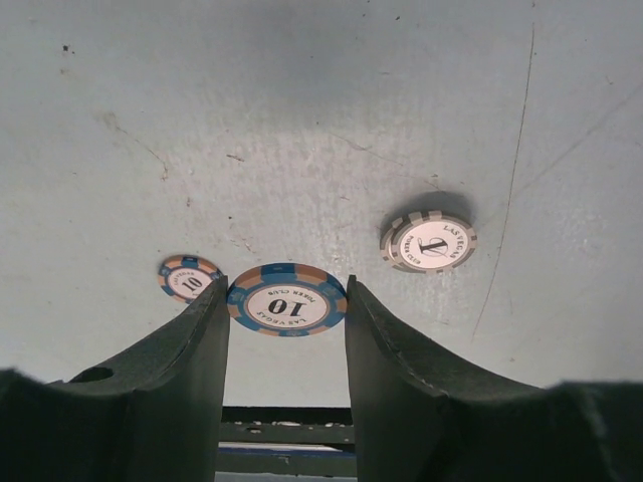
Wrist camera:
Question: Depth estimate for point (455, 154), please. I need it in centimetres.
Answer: Roughly 18.8 cm

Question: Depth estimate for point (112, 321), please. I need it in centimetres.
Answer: Roughly 28.5 cm

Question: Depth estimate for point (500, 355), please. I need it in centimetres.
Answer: Roughly 29.4 cm

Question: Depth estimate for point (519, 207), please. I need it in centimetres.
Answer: Roughly 20.7 cm

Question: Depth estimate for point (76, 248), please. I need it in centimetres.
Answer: Roughly 23.5 cm

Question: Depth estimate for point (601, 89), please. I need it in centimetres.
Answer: Roughly 16.7 cm

